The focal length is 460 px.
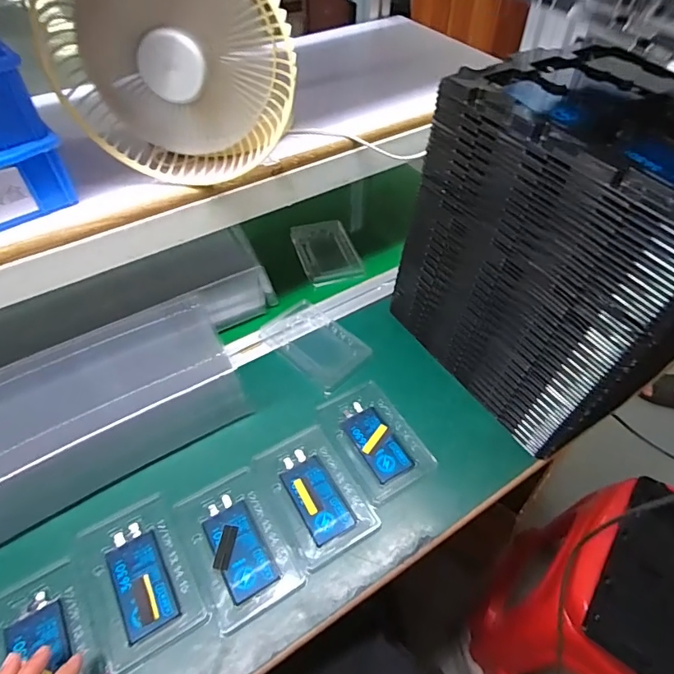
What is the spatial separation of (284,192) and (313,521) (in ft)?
1.129

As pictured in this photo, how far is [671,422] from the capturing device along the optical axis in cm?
137.5

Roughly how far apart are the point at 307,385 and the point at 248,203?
22.0cm

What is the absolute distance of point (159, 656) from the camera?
0.387 meters

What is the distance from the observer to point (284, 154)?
487 millimetres

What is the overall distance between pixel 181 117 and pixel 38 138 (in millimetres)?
123

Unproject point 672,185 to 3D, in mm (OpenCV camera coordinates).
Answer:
(230, -104, 317)

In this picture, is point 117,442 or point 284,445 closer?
point 117,442

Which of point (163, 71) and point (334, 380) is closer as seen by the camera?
point (163, 71)

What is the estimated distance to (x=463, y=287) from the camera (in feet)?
1.650

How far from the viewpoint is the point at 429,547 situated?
45.1cm

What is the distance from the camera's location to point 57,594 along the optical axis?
1.350 feet

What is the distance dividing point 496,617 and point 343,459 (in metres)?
0.636

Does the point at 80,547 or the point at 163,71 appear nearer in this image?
the point at 163,71

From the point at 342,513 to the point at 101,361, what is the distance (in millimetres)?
296

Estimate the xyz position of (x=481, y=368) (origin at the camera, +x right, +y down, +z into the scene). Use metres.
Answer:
(0.165, 0.036, 0.529)

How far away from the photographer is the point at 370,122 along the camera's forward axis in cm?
52.3

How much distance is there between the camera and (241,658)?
38.9cm

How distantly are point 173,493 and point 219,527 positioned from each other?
6.2 centimetres

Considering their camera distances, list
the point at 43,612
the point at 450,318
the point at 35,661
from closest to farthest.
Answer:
1. the point at 35,661
2. the point at 43,612
3. the point at 450,318

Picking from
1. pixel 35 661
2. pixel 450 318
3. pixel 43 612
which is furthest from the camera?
pixel 450 318

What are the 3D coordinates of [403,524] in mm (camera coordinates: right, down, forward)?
(66, 186, 460)

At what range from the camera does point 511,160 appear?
39.0cm
